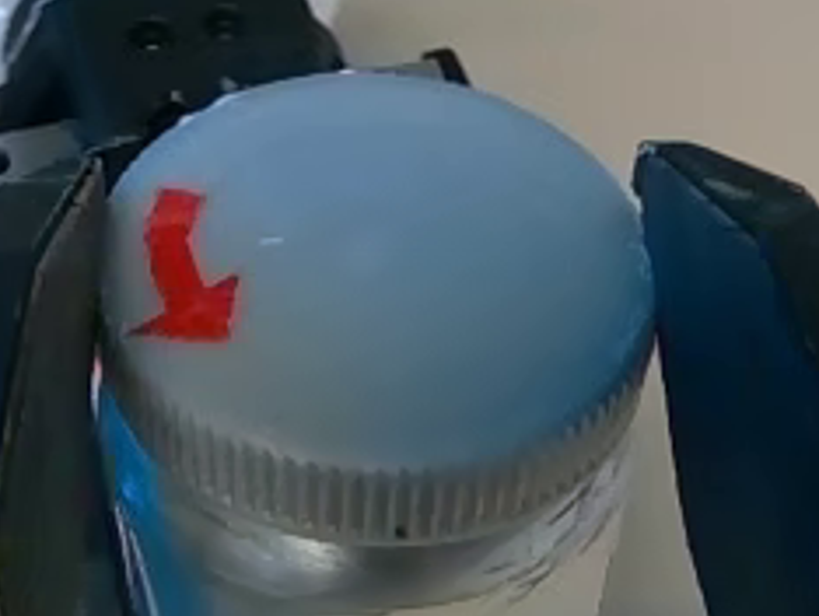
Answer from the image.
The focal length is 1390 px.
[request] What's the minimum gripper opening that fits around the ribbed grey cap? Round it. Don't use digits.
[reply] five centimetres
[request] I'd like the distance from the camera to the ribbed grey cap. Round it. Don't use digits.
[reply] twelve centimetres
